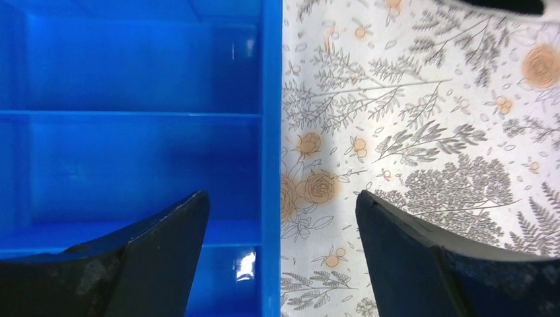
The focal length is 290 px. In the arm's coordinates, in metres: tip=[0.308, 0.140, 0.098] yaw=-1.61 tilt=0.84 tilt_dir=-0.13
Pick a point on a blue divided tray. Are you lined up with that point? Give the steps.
Blue divided tray: at (140, 79)
Spot straight below the gripper: (279, 193)
Offset right in the image ≈ -0.105 m
Offset up in the image ≈ 0.082 m
Image right, in the arm's axes = (cos(yaw), sin(yaw)) = (cos(-1.61), sin(-1.61)) = (-0.039, -0.999)
Image up, in the arm's axes = (-sin(yaw), cos(yaw)) = (0.999, -0.039)
Move = offset right × image right + offset up × image up = -0.105 × (-0.039, -0.999) + 0.082 × (0.999, -0.039) = (0.086, 0.102) m
New position = tip + move = (0.308, 0.140) + (0.086, 0.102) = (0.394, 0.242) m
Distance to move = √(0.086² + 0.102²) = 0.133 m
Lined up (within 0.02 m)? 0.133 ≥ 0.02, so no
